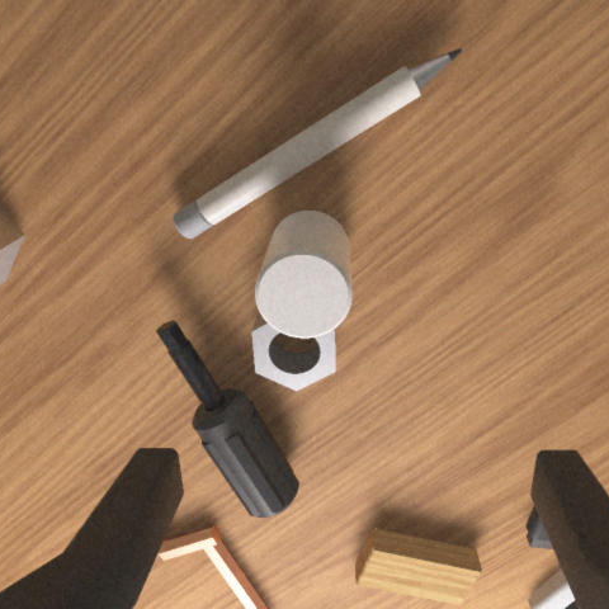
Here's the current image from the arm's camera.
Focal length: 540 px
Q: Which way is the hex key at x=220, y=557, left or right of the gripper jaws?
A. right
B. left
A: B.
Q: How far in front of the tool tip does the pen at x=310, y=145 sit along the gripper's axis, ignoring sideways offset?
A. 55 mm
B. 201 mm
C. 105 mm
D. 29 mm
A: C.
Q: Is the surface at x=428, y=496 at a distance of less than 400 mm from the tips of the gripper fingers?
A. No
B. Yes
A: B.
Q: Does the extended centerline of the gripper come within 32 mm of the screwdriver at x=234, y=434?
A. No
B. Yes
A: A.
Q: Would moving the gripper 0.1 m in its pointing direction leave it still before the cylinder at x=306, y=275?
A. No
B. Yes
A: A.
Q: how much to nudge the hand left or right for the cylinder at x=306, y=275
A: Left: 16 mm.
